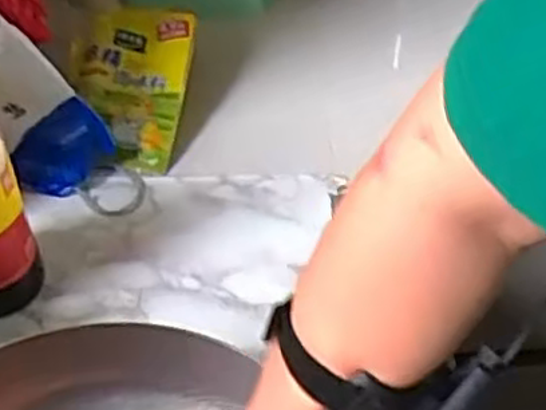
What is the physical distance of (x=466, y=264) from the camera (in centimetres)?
38.2

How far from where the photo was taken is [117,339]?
584 mm

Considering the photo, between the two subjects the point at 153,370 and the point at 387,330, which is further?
the point at 153,370

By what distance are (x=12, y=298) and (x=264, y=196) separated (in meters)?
0.23

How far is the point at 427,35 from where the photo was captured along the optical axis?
3.459 ft

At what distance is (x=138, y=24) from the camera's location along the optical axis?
889 mm

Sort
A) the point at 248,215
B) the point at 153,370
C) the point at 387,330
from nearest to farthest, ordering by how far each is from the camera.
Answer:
the point at 387,330, the point at 153,370, the point at 248,215

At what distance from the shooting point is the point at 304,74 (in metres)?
1.01

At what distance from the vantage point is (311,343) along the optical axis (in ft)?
1.36

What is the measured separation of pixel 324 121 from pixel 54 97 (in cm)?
35.2

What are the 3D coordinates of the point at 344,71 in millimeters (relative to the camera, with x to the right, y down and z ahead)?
(86, -158, 1034)

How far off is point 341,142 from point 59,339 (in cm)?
51.9

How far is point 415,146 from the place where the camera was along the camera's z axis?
361 millimetres

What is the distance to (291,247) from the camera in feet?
2.53

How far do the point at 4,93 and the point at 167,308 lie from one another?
0.23 meters

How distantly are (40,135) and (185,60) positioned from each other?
0.16 metres

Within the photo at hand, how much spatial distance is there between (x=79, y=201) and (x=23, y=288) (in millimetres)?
113

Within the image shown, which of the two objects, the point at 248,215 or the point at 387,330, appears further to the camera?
the point at 248,215

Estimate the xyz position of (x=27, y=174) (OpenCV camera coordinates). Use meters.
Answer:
(-0.218, -0.027, 0.804)

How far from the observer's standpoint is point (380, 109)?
3.409 ft

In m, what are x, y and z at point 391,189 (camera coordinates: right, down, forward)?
(0.051, -0.007, 0.371)

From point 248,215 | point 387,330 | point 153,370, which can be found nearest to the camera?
point 387,330

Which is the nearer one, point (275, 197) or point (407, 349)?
point (407, 349)
